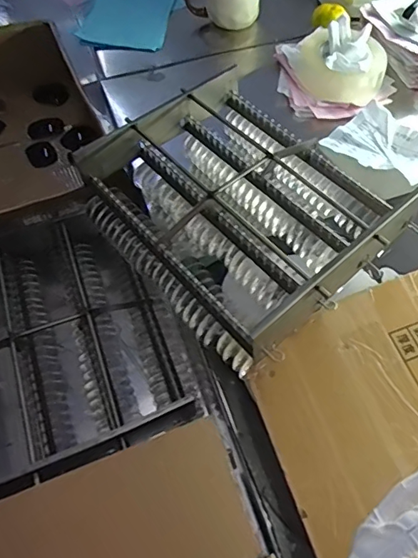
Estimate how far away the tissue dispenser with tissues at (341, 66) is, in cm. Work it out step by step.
Edges: (301, 89), (381, 45)
True span ≈ 14.5 cm
Span in pixels = √((381 − 301)² + (89 − 45)²) = 91 px
Focal length ≈ 500 px
Distance = focal length × true span ÷ span in pixels = 500 × 14.5 ÷ 91 = 79.7 cm
